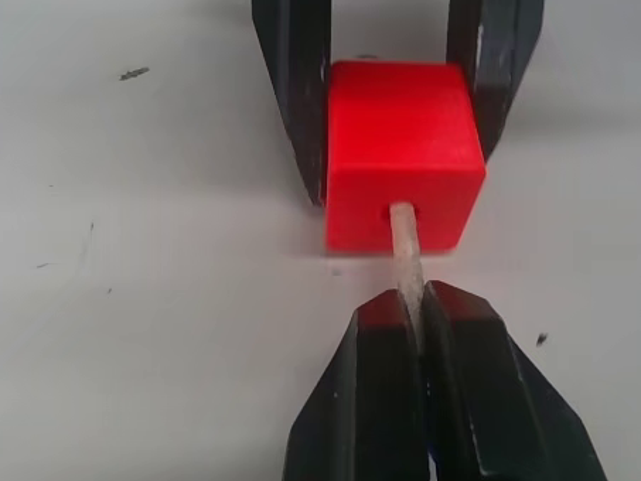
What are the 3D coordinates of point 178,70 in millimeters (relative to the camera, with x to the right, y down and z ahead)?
(-36, -44, 148)

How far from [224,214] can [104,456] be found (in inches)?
2.11

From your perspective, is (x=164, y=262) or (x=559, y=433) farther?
(x=164, y=262)

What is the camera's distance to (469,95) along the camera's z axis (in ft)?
0.355

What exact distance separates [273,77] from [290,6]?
0.52 inches

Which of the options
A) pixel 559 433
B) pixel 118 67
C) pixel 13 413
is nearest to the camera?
pixel 559 433

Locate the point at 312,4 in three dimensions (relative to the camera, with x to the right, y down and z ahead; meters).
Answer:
(-0.001, -0.044, 0.106)

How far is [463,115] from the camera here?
0.340 ft

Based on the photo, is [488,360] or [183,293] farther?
[183,293]

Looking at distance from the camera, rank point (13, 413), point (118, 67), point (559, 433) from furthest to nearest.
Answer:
point (118, 67)
point (13, 413)
point (559, 433)

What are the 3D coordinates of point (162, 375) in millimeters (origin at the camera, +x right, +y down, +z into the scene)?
(-30, 26, 108)

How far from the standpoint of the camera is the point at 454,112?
0.104 metres

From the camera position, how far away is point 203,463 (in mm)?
100

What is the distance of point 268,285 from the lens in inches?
4.62

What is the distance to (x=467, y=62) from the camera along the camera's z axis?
11.0 cm

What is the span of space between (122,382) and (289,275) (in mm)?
38

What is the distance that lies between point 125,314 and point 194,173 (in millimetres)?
36

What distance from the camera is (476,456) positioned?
0.058m

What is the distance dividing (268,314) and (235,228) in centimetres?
2.2

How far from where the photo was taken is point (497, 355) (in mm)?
69

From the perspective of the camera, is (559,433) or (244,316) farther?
(244,316)

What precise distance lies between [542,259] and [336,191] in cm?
5.1

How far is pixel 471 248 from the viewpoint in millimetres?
121
